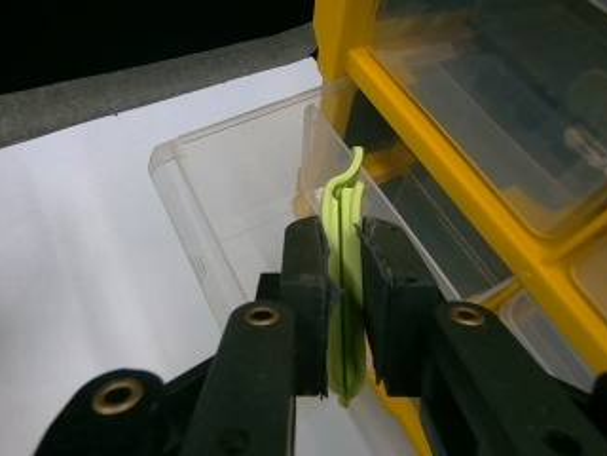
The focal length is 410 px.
- How far back from the lens is the spot at pixel [315, 380]? Tell me briefly.
- 7.4cm from the camera.
- Could you estimate how far the spot at pixel [404, 369] is from the camera? Tell me briefly.
- Depth: 7.6cm.
- Checking: how far is the spot at pixel [8, 118] from my camera right now? Tell me briefly.
- 114.8cm or so.
- In terms of depth, which comes first from the camera: the spot at pixel [554, 242] or the spot at pixel [131, 289]? Tell me briefly.
- The spot at pixel [554, 242] sits closer.
- Say the depth of the spot at pixel [84, 234]. Tell me briefly.
- It's roughly 36.8cm from the lens.
- Give me the depth of the spot at pixel [88, 341]. Tell me briefly.
- The camera is 32.0cm from the spot at pixel [88, 341].
